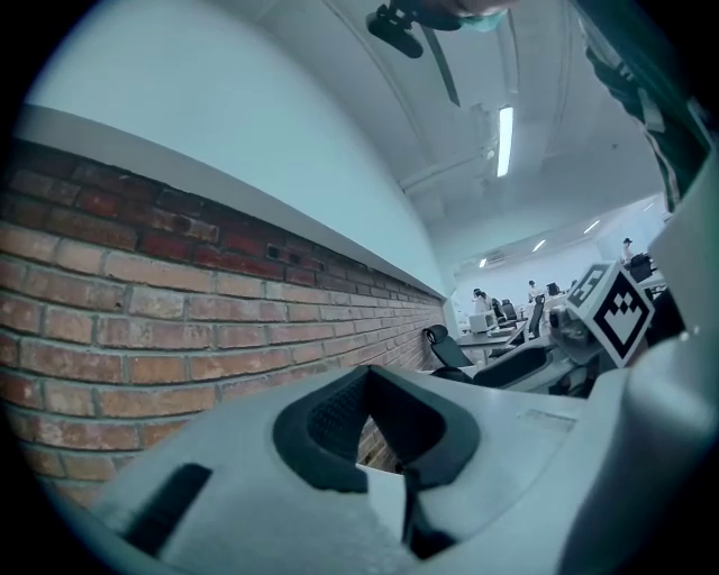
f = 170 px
Relative to the camera, is the point at (478, 227) farther off than the point at (425, 330)? Reply YES or NO. Answer: YES
Tell me the distance from the viewpoint to the point at (231, 180). Measure in feet. Answer: 0.8 feet or so.
Can you tell how far the point at (427, 262) is from the camera? Measure in feet. Answer: It's about 6.3 feet away.
